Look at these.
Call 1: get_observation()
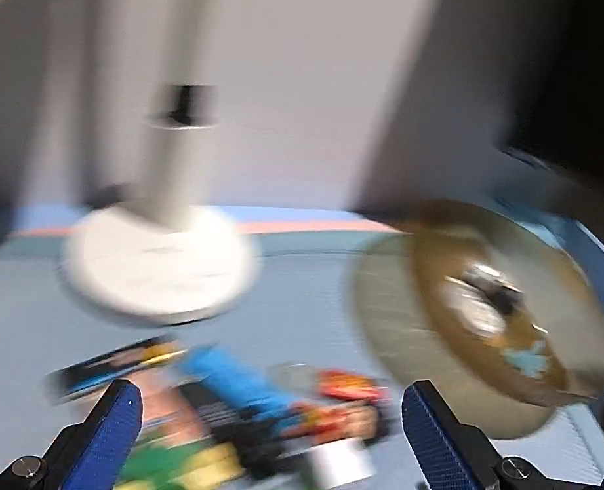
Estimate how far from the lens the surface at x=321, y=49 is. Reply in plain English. Close to 35.9 cm.
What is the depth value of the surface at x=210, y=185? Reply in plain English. I'd say 41.4 cm.
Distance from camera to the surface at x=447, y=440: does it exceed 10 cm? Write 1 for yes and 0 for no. 0
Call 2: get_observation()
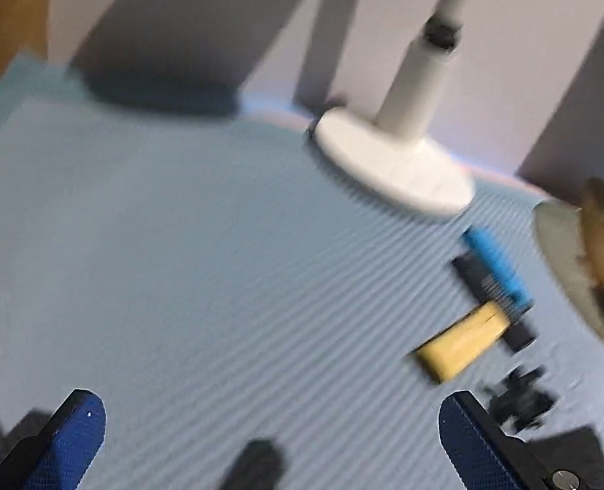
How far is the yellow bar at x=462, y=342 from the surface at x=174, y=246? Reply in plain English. That's roughly 17.4 cm.
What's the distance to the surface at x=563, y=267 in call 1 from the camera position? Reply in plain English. About 42.7 cm from the camera.
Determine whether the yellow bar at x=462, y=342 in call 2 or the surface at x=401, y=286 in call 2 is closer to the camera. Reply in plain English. Going with the yellow bar at x=462, y=342 in call 2.
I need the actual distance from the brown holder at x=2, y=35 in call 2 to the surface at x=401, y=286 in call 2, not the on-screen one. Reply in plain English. Estimated: 37.7 cm.
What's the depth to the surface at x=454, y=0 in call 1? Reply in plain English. 35.9 cm from the camera.
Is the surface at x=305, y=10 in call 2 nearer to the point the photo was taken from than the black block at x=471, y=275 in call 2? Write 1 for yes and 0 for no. 0
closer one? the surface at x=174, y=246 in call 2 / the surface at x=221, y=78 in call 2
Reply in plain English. The surface at x=174, y=246 in call 2 is the nearer one.
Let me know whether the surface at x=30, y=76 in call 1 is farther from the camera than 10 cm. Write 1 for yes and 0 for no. 1
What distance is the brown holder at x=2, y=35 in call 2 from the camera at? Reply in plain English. About 23.7 cm from the camera.
